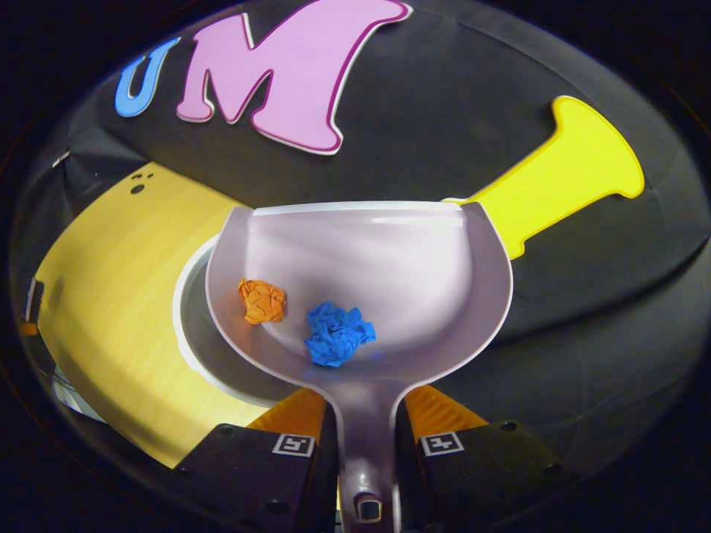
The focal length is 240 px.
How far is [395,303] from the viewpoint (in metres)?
0.16

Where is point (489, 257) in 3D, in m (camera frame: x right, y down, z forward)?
(0.098, -0.008, 0.154)

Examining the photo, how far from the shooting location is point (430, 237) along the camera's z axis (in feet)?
0.58

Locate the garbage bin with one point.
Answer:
(186,318)

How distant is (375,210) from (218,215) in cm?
45.0

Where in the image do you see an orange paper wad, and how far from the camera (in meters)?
(261,300), 0.161 meters

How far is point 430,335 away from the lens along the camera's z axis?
152mm

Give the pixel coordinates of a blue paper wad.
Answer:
(338, 334)

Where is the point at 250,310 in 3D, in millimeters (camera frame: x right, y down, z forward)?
(-75, 35, 154)

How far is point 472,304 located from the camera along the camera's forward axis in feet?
0.50

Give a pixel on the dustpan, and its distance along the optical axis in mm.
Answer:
(364, 266), 174 mm

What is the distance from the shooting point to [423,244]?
6.89 inches

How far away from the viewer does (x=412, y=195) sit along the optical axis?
308mm

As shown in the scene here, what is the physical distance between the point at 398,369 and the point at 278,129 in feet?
1.17

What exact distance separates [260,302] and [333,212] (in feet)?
0.31

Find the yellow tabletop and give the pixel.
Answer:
(103, 297)

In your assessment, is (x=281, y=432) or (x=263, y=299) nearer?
(x=281, y=432)

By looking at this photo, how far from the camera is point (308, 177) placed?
35.7 centimetres

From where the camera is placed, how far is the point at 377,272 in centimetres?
17.2

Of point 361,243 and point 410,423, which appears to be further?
point 361,243

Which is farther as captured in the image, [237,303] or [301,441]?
[237,303]

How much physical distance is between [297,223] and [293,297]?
0.213 ft
